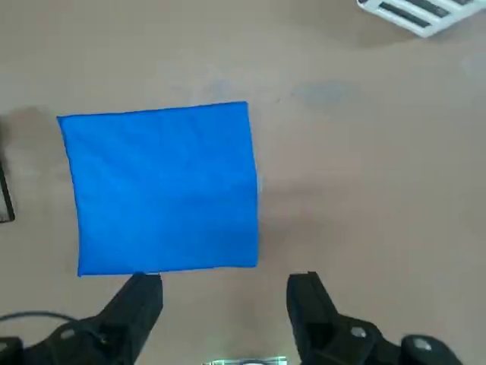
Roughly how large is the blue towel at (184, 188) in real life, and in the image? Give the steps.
Actual span ≈ 38.1 cm
Opposite edges: (75, 197), (255, 183)
Span in the image = √((255 - 75)² + (197 - 183)²) = 181 px
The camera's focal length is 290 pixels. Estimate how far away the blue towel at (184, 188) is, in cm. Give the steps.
Distance = focal length · actual span / span in the image = 290 · 38.1 / 181 = 61.0 cm
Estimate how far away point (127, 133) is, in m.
0.59
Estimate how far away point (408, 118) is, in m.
0.60
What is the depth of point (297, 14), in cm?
56.2
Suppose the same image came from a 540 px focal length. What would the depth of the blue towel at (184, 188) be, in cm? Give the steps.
Distance = focal length · actual span / span in the image = 540 · 38.1 / 181 = 113.7 cm
